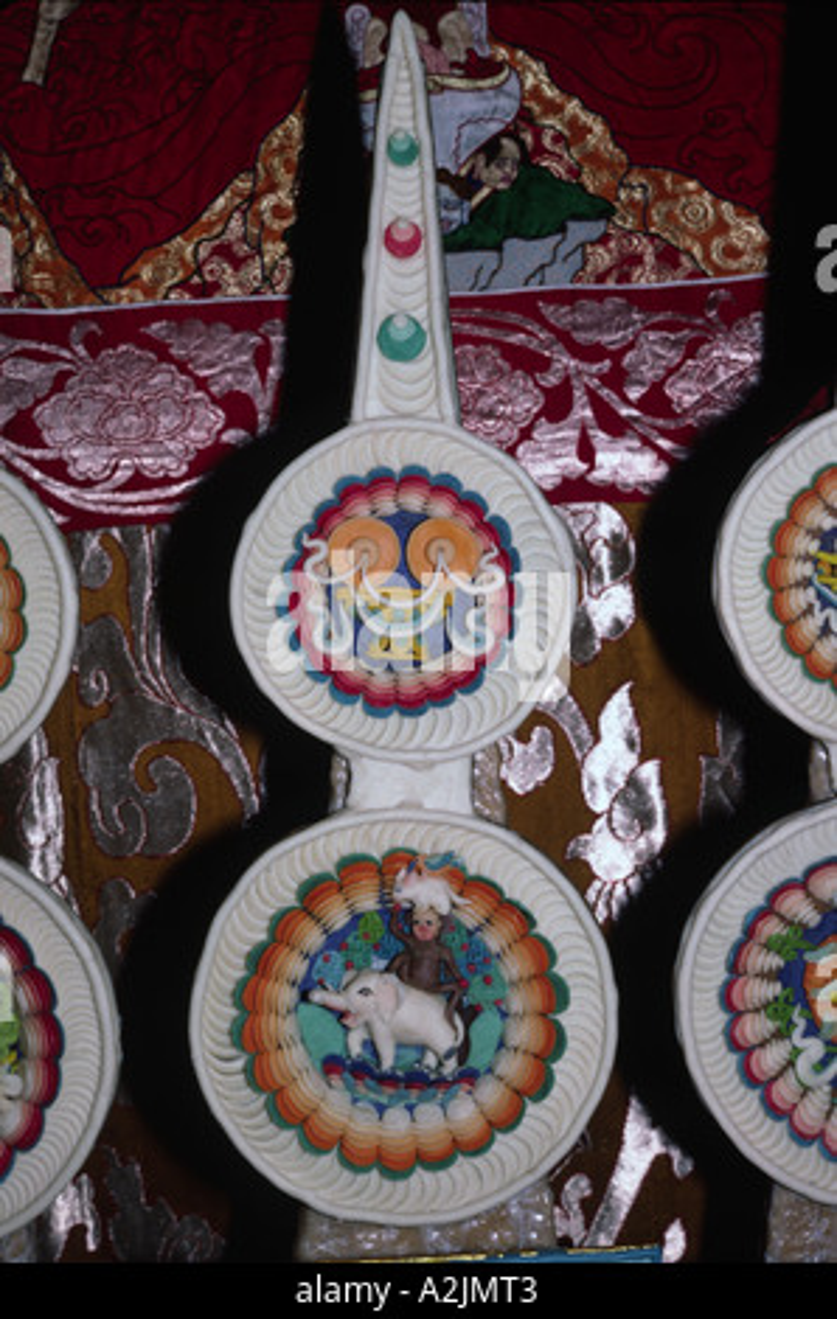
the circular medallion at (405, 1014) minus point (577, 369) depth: -21.2 cm.
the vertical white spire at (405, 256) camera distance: 109.7 cm.
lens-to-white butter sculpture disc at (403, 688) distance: 109.8 cm.
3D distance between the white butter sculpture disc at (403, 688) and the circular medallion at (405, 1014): 15.8 cm.
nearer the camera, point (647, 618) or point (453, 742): Point (453, 742).
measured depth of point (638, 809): 132.1 cm.
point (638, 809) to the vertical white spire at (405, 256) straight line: 38.2 cm.
